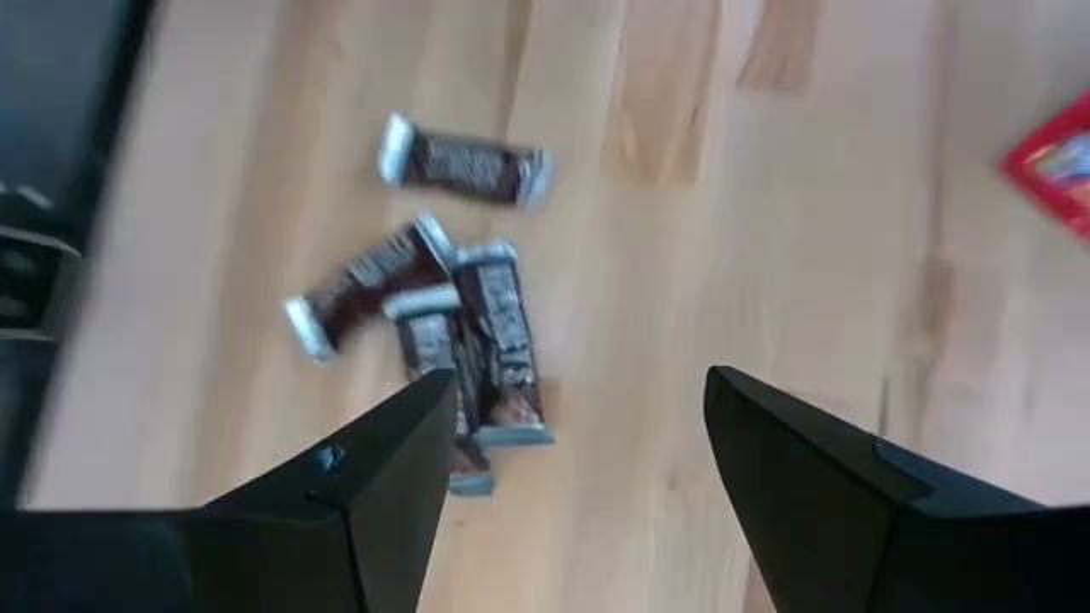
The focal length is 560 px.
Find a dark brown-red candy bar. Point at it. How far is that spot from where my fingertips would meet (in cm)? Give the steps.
Where the fingertips would meet: at (596, 398), depth ≈ 10.9 cm
Dark brown-red candy bar: at (482, 169), depth ≈ 24.4 cm
Ahead = object depth - fingertip depth = 24.4 - 10.9 = 13.5 cm
Right of the fingertips ≈ -3.7 cm
Down from the fingertips ≈ -7.8 cm
Distance = √(ahead² + right² + down²) = √(13.5² + (-3.7)² + (-7.8)²) = 16.0 cm
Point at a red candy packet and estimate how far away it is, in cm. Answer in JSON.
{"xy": [1046, 164], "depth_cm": 22.9}
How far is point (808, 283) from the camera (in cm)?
23.4
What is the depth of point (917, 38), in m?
0.244
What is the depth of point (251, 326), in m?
0.250
